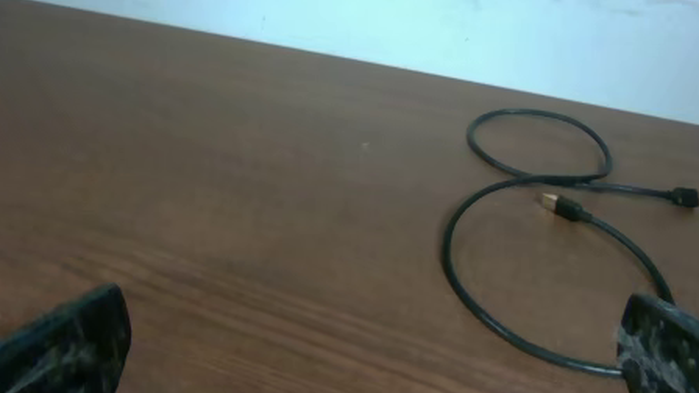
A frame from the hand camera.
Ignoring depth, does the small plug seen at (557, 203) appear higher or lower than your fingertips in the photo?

Higher.

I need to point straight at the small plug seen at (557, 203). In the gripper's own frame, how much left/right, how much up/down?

5.6 in to the right, 5.7 in down.

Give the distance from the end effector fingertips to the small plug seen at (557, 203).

13.5 in.

